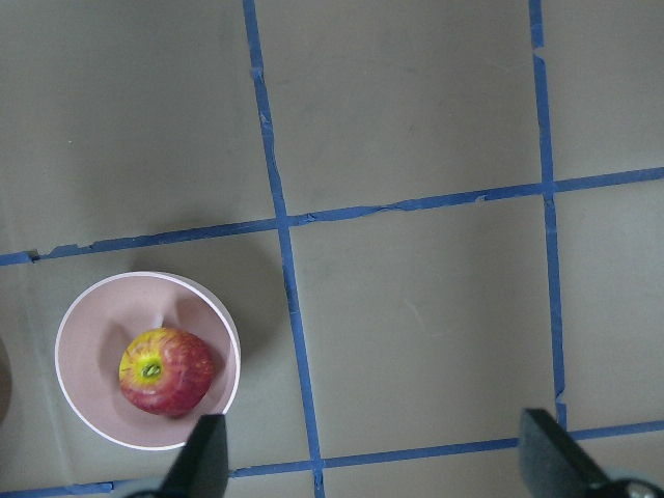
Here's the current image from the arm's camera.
how far left or right do the fingers have to go to be in line with the apple

148 millimetres left

How far does the camera sit from the apple?

about 389 millimetres

